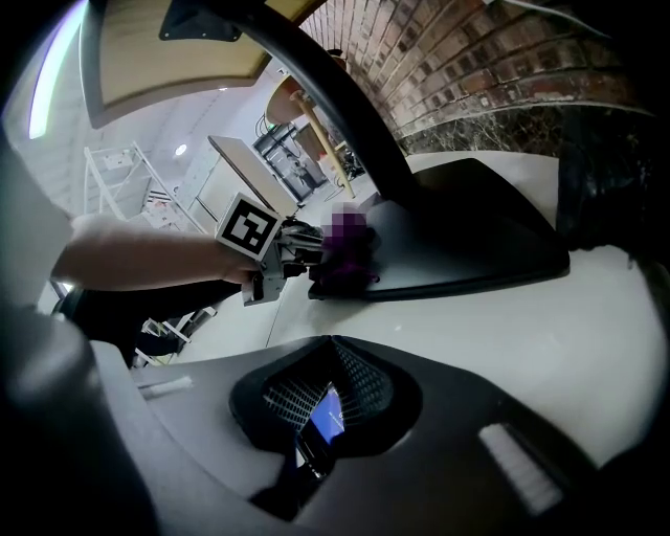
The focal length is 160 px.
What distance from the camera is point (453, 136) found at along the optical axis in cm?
42.2

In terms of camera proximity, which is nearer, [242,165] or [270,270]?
[270,270]

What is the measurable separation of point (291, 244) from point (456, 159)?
24.61 inches

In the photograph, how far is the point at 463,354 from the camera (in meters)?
0.114

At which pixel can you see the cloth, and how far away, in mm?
[347, 245], 259 mm

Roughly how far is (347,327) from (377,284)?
0.082 meters

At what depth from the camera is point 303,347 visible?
3.40 inches

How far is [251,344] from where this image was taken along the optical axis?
1.228 feet

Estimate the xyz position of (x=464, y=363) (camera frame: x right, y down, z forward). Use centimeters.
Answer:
(12.2, 9.6, 10.7)

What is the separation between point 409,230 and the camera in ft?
0.754

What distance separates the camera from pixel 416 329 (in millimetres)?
165

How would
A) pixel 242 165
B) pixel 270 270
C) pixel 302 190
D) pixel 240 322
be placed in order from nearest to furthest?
pixel 270 270 → pixel 240 322 → pixel 242 165 → pixel 302 190

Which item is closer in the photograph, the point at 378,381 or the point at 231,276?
the point at 378,381

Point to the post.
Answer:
[325,95]

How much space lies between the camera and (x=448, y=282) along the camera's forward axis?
0.154 meters

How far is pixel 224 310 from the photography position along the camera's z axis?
34.76 inches

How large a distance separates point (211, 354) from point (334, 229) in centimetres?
72.9

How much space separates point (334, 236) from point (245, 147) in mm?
3379

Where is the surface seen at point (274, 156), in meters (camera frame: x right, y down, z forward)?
(-1.865, -3.316, 4.253)
